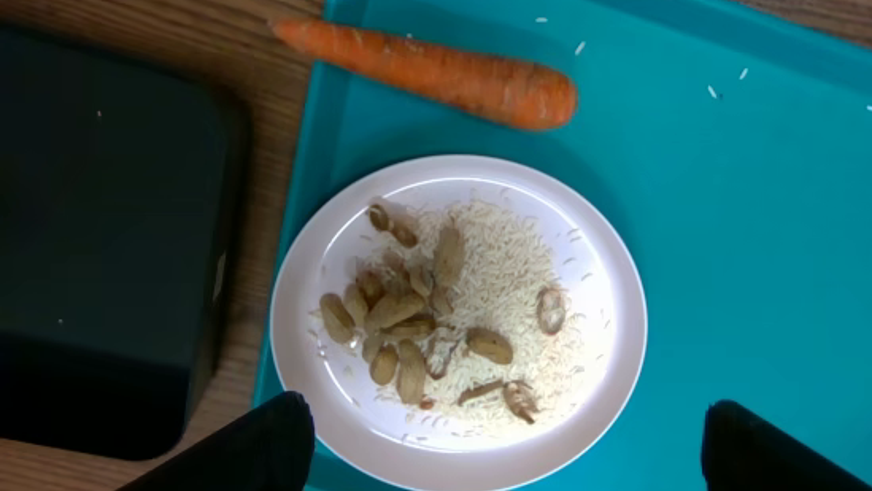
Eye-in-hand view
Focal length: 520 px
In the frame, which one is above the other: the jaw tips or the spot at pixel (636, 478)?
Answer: the jaw tips
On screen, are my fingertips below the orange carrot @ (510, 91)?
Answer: yes
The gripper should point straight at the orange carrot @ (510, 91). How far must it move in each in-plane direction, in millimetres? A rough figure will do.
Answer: right: 1, up: 32
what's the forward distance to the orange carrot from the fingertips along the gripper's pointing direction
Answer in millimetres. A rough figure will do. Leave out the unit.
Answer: 152
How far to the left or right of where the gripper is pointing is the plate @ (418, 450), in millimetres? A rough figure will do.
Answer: left: 51
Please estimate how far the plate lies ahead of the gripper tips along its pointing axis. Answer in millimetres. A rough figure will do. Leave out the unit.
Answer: 136
